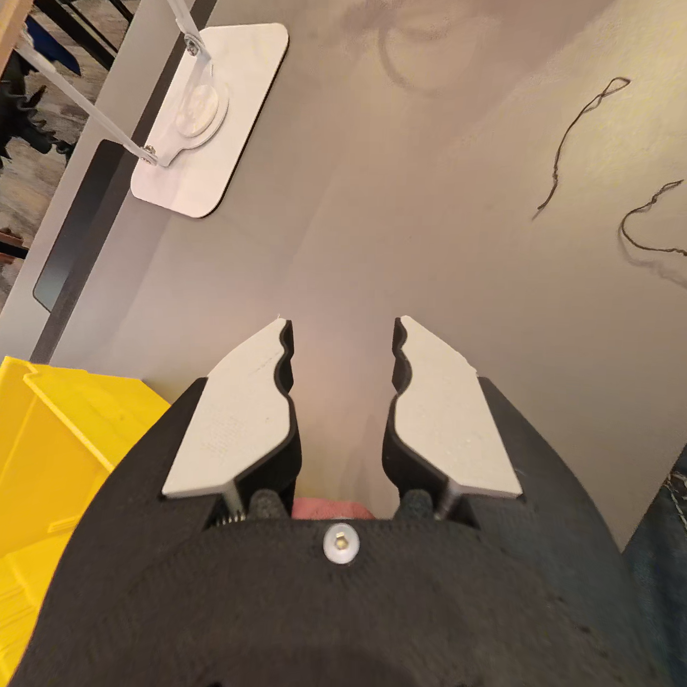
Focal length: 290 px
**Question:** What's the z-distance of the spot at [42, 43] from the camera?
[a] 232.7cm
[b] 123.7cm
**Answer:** [b] 123.7cm

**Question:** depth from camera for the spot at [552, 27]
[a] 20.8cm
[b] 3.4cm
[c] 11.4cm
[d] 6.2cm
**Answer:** [a] 20.8cm

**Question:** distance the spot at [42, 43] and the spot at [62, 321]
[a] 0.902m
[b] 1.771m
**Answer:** [b] 1.771m

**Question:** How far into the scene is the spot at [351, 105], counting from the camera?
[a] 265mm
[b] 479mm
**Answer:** [a] 265mm

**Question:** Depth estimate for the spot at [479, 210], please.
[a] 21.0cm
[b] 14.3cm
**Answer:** [a] 21.0cm

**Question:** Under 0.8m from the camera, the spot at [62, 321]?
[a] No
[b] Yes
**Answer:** [b] Yes

